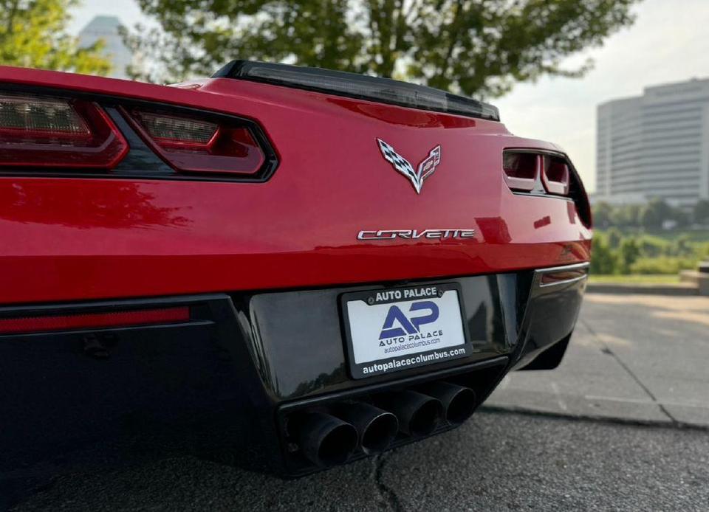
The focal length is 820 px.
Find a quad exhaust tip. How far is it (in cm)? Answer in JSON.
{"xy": [379, 421], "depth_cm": 173.2}
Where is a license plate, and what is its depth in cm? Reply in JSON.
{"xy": [403, 327], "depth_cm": 180.6}
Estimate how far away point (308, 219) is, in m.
1.641
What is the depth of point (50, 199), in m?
1.434
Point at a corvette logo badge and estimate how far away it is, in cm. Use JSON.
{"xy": [409, 168], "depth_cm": 181.0}
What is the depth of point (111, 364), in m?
1.485
